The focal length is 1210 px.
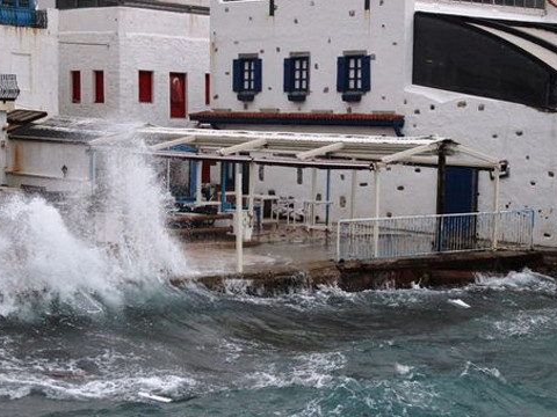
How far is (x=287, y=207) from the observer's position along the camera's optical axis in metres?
29.6

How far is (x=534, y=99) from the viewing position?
85.3ft

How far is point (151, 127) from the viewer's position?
91.7 feet

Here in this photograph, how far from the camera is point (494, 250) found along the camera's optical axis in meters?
24.6

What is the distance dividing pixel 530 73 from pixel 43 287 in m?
12.0

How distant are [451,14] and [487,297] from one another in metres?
9.18

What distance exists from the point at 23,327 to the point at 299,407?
17.9ft

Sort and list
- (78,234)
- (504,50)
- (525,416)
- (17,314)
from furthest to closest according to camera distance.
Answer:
1. (504,50)
2. (78,234)
3. (17,314)
4. (525,416)

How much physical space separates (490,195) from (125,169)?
8.15 metres

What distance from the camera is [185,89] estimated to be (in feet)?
124

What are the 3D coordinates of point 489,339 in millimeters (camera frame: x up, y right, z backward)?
(-2088, 3338, -19096)

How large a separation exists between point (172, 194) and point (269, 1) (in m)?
5.94

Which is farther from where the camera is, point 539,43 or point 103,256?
point 539,43

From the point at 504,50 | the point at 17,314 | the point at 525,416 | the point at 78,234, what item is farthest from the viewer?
the point at 504,50

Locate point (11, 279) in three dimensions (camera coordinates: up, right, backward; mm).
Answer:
(-1134, -4249, -19288)

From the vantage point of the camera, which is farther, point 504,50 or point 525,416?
point 504,50

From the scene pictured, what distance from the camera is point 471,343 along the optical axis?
61.7 feet

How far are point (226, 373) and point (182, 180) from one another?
617 inches

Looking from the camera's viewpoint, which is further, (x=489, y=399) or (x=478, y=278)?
(x=478, y=278)

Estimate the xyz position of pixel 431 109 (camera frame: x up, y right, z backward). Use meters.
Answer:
(2.31, 3.55, -28.09)

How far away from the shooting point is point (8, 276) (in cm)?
1934

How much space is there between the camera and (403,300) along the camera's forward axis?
22054 millimetres

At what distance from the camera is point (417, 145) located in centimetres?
2336
